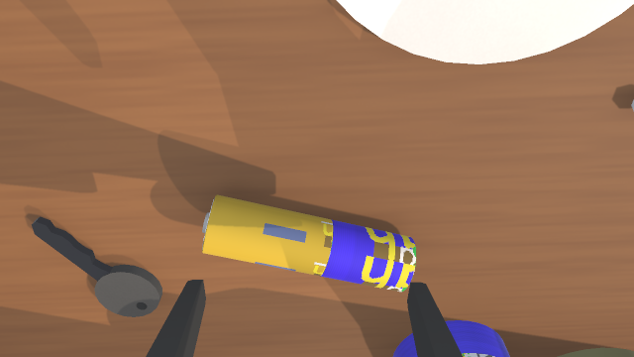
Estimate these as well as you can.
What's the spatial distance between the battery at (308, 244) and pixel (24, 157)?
Roughly 9.0 cm.

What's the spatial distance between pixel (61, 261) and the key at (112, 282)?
Roughly 1.9 cm.

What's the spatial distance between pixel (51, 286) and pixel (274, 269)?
Roughly 8.2 cm.

